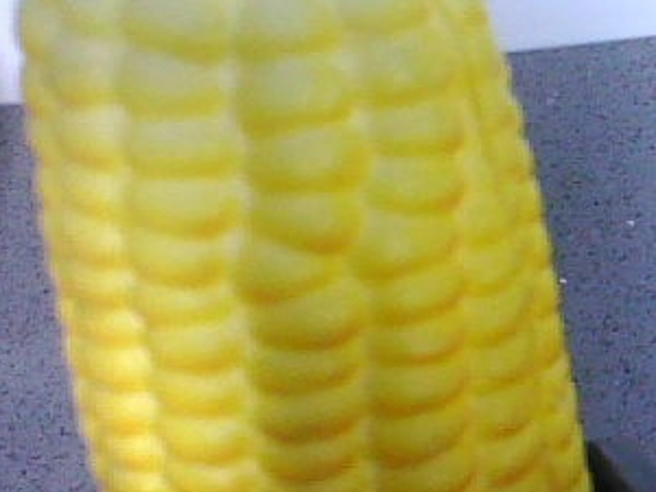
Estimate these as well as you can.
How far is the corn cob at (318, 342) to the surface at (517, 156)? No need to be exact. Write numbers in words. Twenty-four millimetres
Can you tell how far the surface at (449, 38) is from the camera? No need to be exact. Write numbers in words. Eighty-one millimetres
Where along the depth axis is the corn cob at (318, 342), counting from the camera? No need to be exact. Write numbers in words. Eighty-two millimetres
